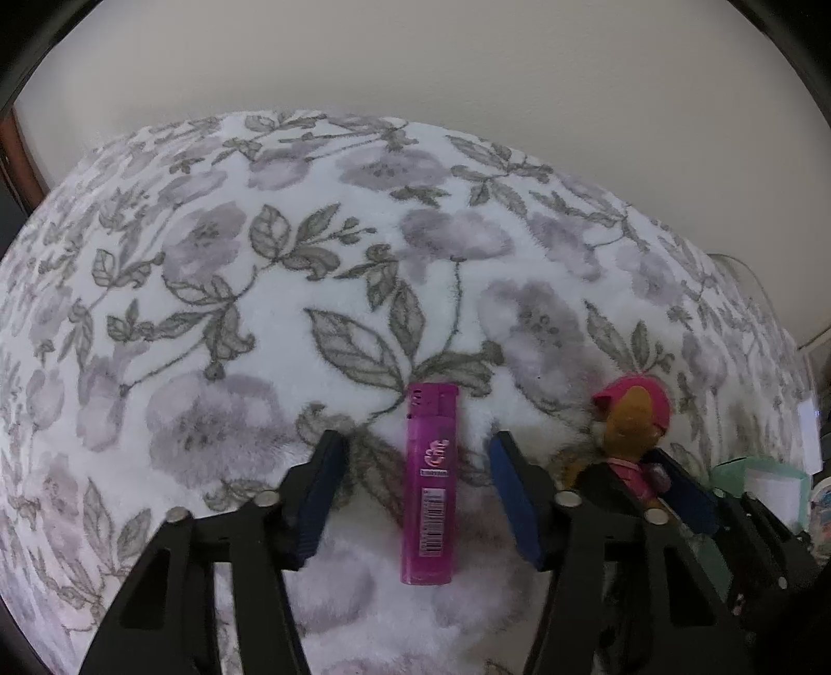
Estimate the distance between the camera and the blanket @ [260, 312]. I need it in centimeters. 14.3
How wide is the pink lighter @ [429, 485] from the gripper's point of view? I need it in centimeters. 1.9
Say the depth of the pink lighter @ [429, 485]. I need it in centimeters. 11.0
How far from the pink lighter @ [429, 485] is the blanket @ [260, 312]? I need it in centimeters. 11.1
